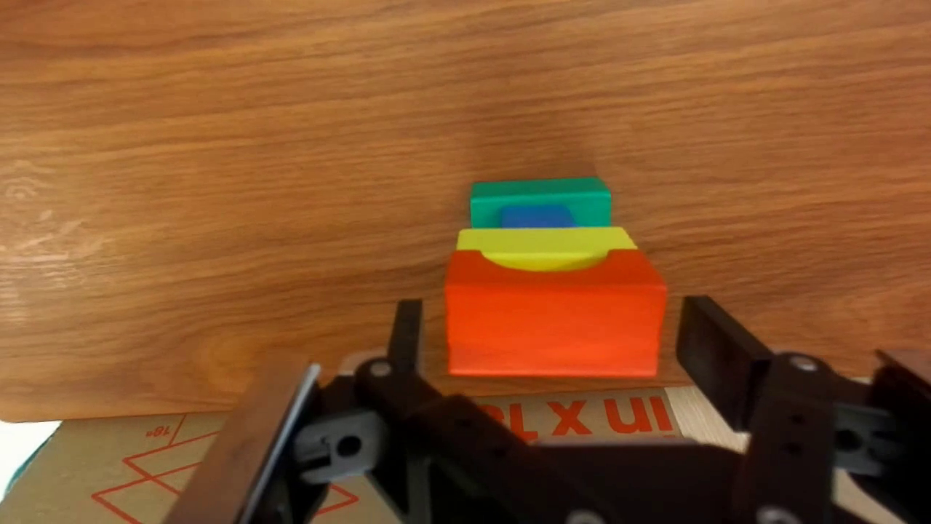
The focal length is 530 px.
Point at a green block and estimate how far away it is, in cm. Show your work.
Position in the image: (580, 193)
Endpoints: (470, 203), (610, 202)
Size in the image = √((610 − 470)² + (203 − 202)²) = 140 px
True size ≈ 5.9 cm
Depth = focal length × true size ÷ size in the image = 530 × 5.9 ÷ 140 = 22.3 cm
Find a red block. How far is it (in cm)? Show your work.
Position in the image: (561, 322)
Endpoints: (446, 313), (663, 313)
Size in the image = 663 − 446 = 217 px
True size ≈ 6.2 cm
Depth = focal length × true size ÷ size in the image = 530 × 6.2 ÷ 217 = 15.1 cm
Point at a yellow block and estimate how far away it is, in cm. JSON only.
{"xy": [532, 249], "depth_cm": 17.5}
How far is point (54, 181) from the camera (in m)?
0.271
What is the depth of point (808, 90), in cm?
23.3
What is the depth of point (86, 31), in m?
0.244
